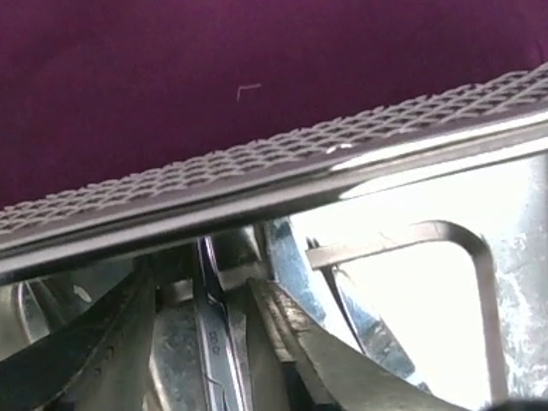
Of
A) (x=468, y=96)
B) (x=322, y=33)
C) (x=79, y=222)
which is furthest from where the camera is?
(x=322, y=33)

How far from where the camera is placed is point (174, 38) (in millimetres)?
140

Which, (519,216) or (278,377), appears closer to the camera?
(278,377)

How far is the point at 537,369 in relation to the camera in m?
0.173

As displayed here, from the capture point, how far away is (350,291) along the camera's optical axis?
0.159 metres

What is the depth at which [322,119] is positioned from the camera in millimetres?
150

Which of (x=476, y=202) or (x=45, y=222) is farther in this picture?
(x=476, y=202)

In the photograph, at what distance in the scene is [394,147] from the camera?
0.083 metres

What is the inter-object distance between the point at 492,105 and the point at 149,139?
0.078 metres

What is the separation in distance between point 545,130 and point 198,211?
0.048 m

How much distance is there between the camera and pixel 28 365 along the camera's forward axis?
0.085m

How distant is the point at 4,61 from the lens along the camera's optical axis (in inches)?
5.35

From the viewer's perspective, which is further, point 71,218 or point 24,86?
point 24,86

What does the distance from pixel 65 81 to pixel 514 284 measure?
12.5 centimetres

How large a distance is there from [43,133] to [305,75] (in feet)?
0.211

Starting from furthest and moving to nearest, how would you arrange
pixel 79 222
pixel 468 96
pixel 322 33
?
pixel 322 33 > pixel 468 96 > pixel 79 222

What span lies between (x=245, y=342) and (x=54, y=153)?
6.6cm

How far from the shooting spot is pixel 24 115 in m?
0.139

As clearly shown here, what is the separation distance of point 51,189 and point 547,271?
12.9cm

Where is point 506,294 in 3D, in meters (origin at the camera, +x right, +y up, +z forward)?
(0.060, -0.023, 0.166)

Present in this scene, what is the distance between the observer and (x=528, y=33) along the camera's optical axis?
152mm

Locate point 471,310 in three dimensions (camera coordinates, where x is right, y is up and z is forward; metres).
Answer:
(0.051, -0.028, 0.166)

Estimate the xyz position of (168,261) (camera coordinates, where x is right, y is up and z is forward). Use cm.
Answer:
(-2.6, -1.4, 14.5)
